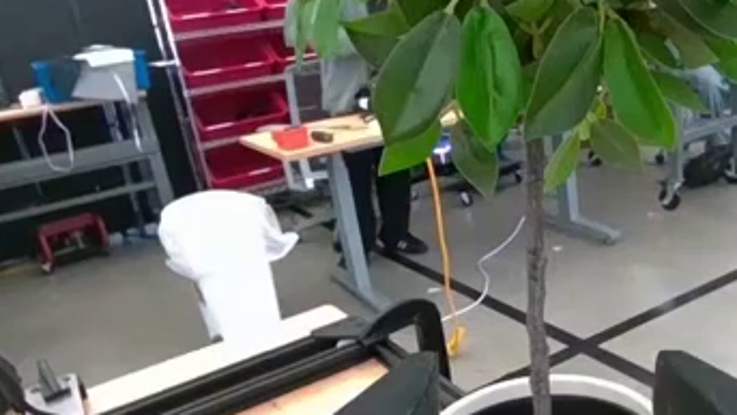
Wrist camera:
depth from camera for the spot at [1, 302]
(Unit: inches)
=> 157.9 inches
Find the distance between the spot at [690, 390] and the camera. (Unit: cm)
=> 8.3 centimetres
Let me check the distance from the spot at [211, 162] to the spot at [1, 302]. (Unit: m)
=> 1.381 metres
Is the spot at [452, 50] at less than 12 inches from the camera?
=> yes
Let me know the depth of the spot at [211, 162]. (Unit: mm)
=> 4572 millimetres
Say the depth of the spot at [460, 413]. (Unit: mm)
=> 379 millimetres
